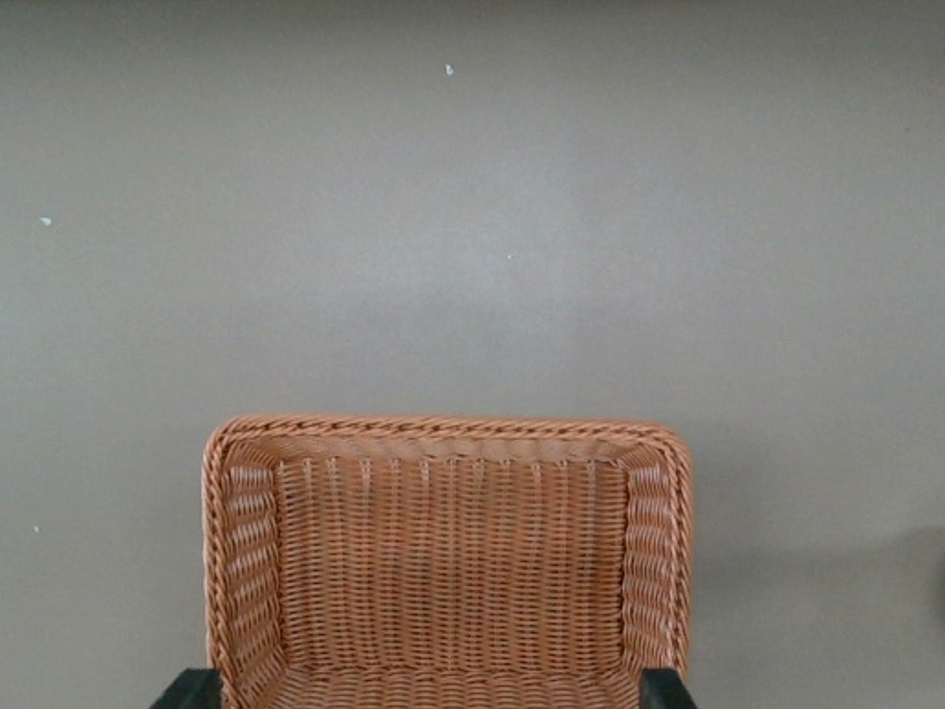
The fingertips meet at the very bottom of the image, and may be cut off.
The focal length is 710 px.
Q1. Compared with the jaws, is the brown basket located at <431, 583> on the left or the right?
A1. left

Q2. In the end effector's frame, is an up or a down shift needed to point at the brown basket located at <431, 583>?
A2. down

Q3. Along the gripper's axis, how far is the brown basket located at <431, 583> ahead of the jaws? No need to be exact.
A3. approximately 0.39 m

